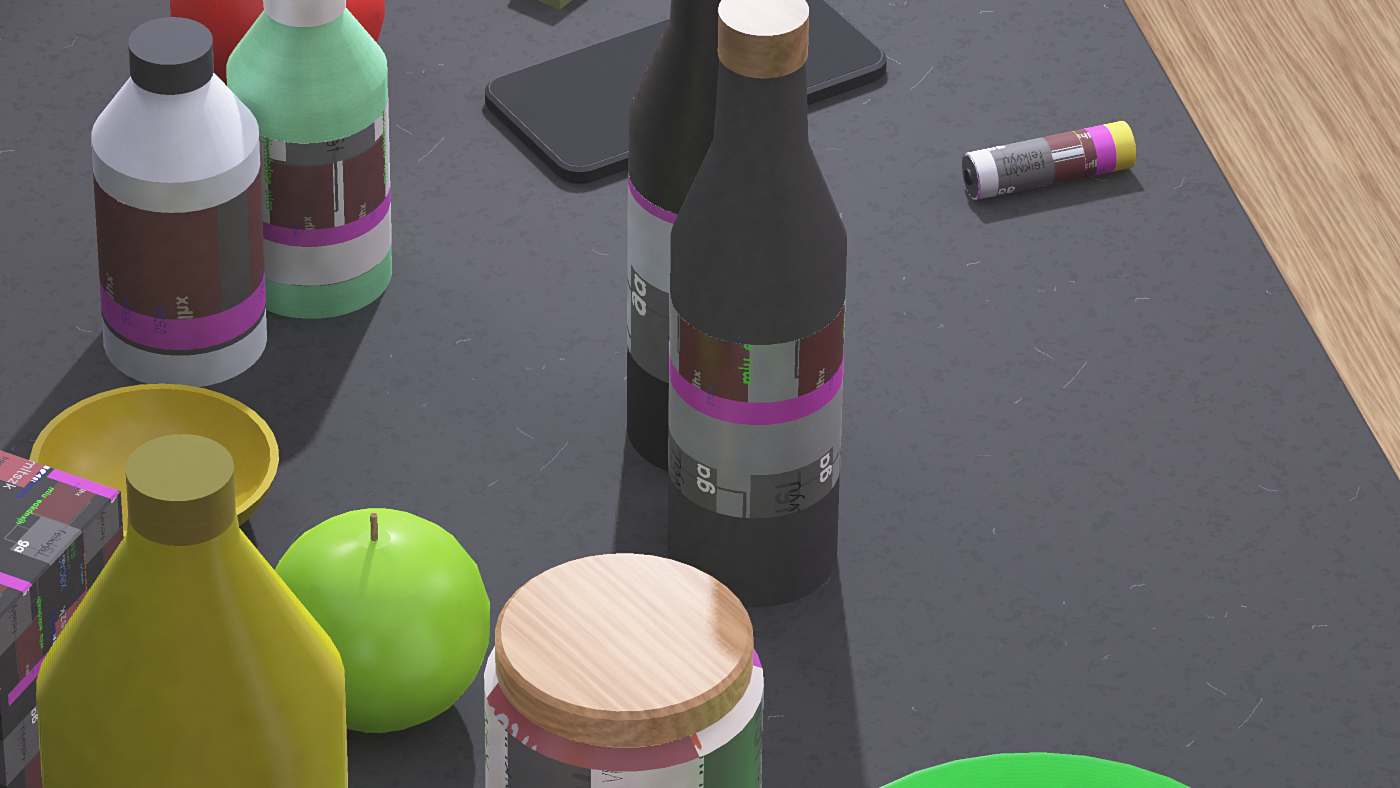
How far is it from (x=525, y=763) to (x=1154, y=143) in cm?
53.9

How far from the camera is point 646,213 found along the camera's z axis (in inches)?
84.37

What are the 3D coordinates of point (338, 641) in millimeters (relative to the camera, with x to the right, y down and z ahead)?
(-120, 82, 2044)

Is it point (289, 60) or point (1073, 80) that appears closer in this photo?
point (289, 60)

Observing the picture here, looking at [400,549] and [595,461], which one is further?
[595,461]

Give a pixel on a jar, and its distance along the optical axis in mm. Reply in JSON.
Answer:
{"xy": [623, 680], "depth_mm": 1921}

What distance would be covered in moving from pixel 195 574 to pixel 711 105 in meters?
0.46

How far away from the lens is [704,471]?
2.11 metres

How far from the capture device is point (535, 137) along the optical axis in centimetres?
235.4

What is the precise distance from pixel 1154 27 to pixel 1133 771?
171.7 cm

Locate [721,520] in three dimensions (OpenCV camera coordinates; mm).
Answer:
(7, 44, 2123)

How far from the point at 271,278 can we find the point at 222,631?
56.8cm

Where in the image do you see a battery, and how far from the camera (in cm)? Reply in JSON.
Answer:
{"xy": [1048, 160], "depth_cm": 233.4}

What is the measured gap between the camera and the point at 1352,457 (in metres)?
2.21

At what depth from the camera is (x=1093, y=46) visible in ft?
7.94

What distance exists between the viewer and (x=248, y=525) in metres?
2.18

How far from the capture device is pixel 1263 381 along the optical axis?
2.25 m

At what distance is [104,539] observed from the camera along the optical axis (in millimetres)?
2018

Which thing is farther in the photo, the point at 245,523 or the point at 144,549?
the point at 245,523
